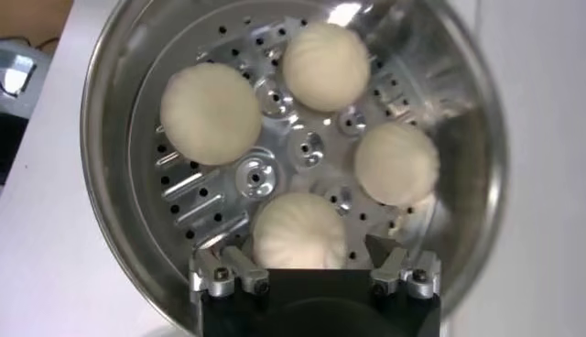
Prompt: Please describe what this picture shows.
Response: The picture shows a robotic gripper positioned over a round, perforated metal vessel containing four pale, rounded items that resemble buns, on a light surface.

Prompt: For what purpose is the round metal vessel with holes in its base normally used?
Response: Steaming food.

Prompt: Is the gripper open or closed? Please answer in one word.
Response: Open

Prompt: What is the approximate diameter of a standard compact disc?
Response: A standard compact disc is approximately 12 centimetres in diameter.

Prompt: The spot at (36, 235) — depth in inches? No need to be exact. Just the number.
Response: 13

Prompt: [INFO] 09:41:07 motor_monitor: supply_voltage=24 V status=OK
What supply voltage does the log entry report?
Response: The log entry reports a supply voltage of 24 V.

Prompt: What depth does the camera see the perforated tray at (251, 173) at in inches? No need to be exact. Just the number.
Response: 10

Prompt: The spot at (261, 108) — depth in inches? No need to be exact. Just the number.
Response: 10

